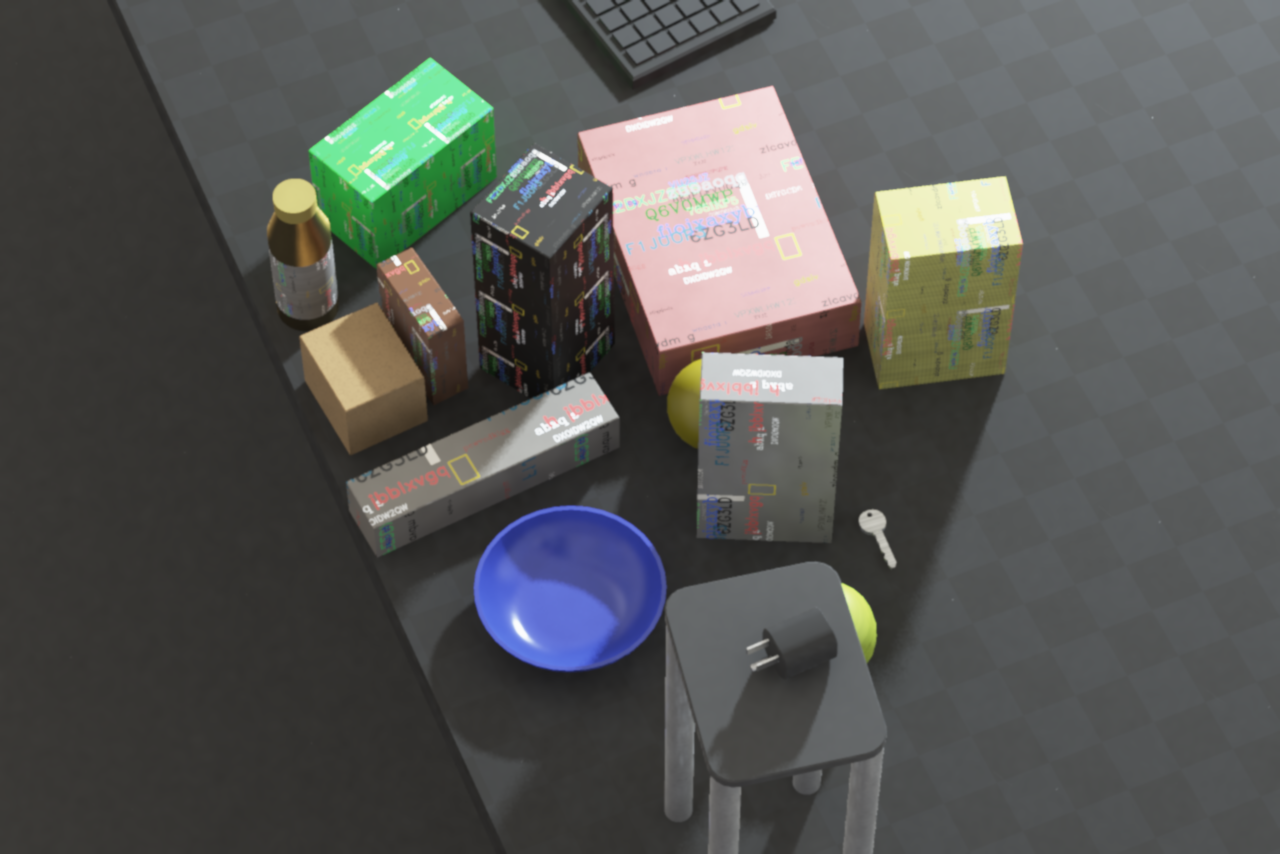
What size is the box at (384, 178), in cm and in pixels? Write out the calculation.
Physical size: about 14.4 cm
Edges: (329, 221), (485, 102)
Apparent size = sqrt((485 - 329)^2 + (221 - 102)^2) = 196 px
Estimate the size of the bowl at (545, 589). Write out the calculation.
Physical size: about 13.1 cm
Edges: (474, 589), (665, 589)
Apparent size = 665 - 474 = 191 px
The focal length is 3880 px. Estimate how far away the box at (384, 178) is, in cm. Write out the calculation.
Depth = focal length * physical size / apparent size = 3880 * 14.4 / 196 = 285.1 cm
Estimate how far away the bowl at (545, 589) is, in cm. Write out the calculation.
Depth = focal length * physical size / apparent size = 3880 * 13.1 / 191 = 266.1 cm
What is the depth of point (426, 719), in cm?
335.9
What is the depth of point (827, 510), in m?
2.68
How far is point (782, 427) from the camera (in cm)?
259.2
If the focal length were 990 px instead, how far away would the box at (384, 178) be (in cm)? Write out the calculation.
Depth = focal length * physical size / apparent size = 990 * 14.4 / 196 = 72.7 cm
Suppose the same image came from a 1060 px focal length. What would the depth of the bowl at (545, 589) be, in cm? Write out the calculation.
Depth = focal length * physical size / apparent size = 1060 * 13.1 / 191 = 72.7 cm
